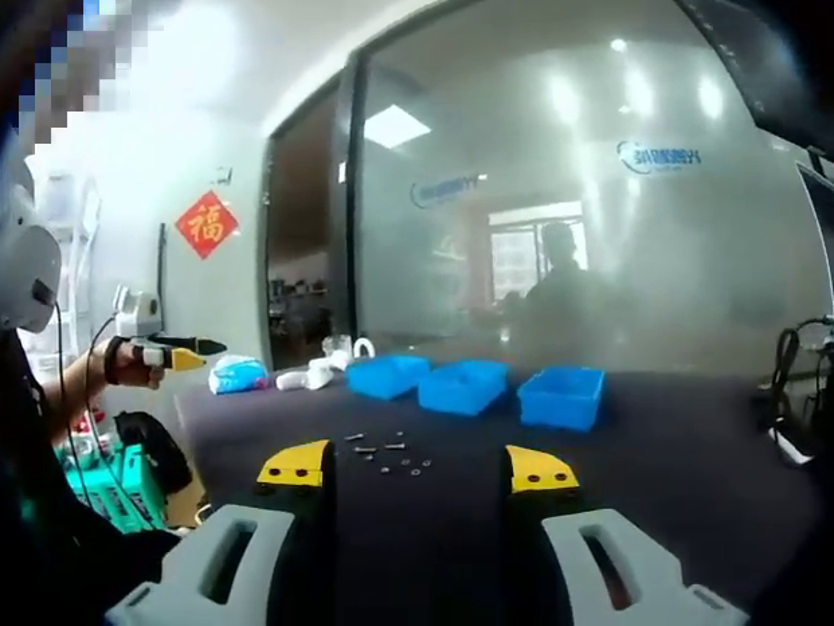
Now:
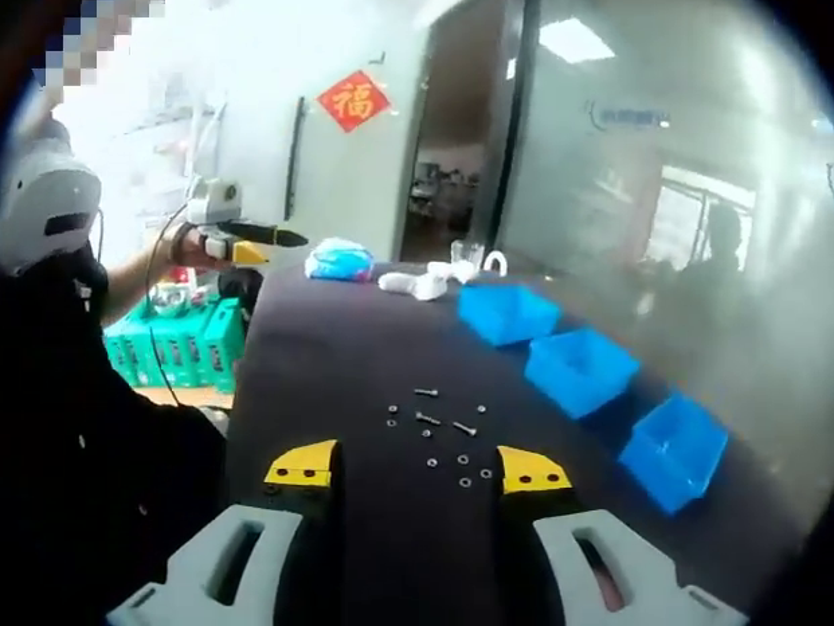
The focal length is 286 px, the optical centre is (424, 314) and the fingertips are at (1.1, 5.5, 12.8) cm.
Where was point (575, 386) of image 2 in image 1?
[465, 393]
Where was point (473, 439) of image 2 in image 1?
[405, 450]
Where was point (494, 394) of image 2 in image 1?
[405, 423]
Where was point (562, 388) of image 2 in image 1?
[455, 400]
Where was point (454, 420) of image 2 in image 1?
[385, 445]
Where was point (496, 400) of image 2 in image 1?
[408, 426]
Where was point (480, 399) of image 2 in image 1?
[396, 429]
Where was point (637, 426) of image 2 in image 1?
[520, 391]
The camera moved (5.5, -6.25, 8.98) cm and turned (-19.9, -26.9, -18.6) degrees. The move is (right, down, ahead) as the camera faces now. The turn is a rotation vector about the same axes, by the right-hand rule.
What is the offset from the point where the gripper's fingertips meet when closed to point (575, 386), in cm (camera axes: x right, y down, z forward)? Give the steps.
Same point in image 1: (465, 393)
Lens distortion: too large to triangulate
Depth by eye ≈ 29.6 cm
Right of the camera ≈ 17.8 cm
Down from the camera ≈ 8.5 cm
From the fingertips = (right, down, depth) - fingertips = (17.8, 8.5, 29.6) - (1.1, 5.5, 12.8) = (16.7, 3.0, 16.8) cm
Would closing now pinch that exact spot? no
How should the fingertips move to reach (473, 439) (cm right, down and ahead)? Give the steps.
Same point in image 1: (405, 450)
Lens distortion: small
Corrected for the turn = (405, 450) rotated by (19.9, 26.9, 18.6) degrees = (513, 355)
Shift in y = 355 - 439 = -84 px
Pixels from centre = 355 - 314 = 41 px
Depth = (focal length · move down - pixels from centre · move ahead) / shift = (286 · (-6.25) - 41 · 8.98) / (-84) = (-1787.5 - 368.18) / (-84) = -2155.68 / (-84) = 25.7 cm
Right of the camera ≈ 4.8 cm
Down from the camera ≈ 12.2 cm
From the fingertips = (right, down, depth) - fingertips = (4.8, 12.2, 25.7) - (1.1, 5.5, 12.8) = (3.7, 6.7, 12.9) cm
Would closing now pinch that exact spot? no
